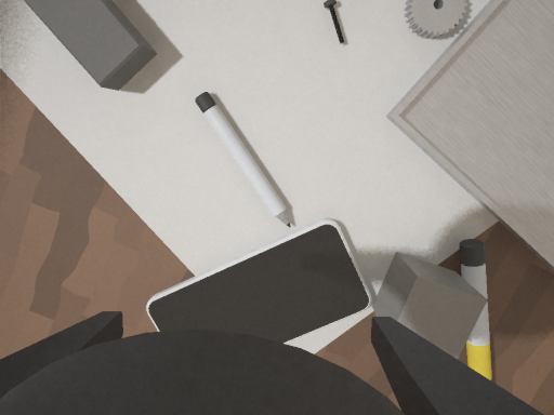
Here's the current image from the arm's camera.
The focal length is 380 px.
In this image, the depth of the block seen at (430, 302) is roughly 212 millimetres.
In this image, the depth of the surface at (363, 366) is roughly 269 millimetres.
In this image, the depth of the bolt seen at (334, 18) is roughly 216 millimetres.
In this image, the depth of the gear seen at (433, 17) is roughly 210 millimetres.
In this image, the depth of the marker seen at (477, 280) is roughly 238 millimetres.
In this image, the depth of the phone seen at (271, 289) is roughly 249 millimetres.
